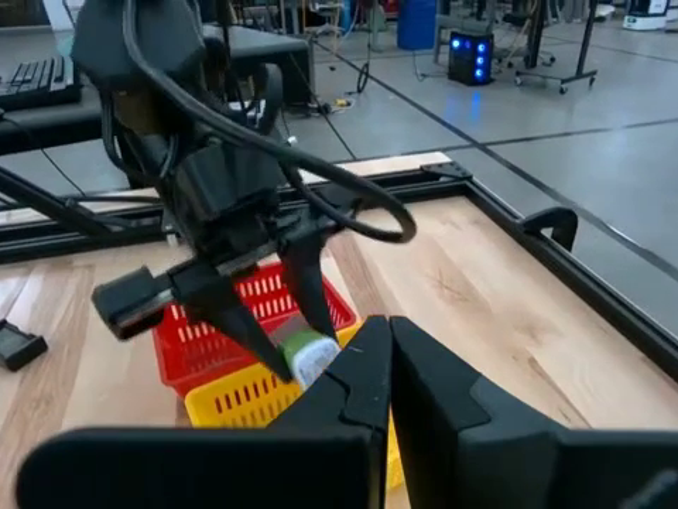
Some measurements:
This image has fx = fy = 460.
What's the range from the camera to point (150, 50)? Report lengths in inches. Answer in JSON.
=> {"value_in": 9.1}
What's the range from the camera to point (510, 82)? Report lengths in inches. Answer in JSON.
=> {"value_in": 189.3}
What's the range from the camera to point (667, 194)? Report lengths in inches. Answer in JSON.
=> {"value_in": 100.9}
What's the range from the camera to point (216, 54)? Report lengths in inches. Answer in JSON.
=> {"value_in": 12.0}
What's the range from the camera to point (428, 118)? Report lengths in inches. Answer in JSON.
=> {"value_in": 150.9}
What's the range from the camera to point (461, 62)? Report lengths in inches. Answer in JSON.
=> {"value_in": 183.1}
